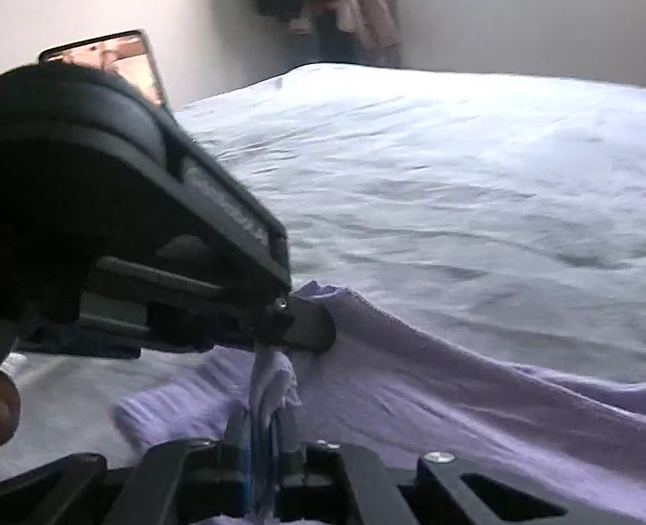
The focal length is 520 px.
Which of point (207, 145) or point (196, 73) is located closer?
point (207, 145)

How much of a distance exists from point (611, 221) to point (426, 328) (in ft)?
0.787

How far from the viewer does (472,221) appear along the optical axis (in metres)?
0.418

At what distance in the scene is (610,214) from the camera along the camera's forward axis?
412 mm

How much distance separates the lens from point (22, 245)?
0.104 metres

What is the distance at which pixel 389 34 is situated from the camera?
238.0 cm

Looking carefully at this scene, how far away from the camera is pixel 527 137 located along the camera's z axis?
68.6 centimetres

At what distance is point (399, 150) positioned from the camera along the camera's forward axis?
0.648 metres

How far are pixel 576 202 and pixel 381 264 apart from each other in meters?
0.223

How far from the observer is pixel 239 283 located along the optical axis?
0.147 meters

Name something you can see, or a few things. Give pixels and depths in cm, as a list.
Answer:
- purple shirt (500, 423): 18.4 cm

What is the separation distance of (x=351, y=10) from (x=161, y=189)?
2520 millimetres

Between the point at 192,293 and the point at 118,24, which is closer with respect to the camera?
the point at 192,293

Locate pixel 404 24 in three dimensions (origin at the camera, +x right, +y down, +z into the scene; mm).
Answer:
(441, -1217, 2444)

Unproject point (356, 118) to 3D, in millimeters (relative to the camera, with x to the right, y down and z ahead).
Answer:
(60, -246, 867)

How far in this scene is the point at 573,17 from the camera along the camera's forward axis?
2026mm

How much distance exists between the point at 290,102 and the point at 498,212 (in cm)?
80.9

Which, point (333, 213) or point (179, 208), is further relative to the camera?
point (333, 213)
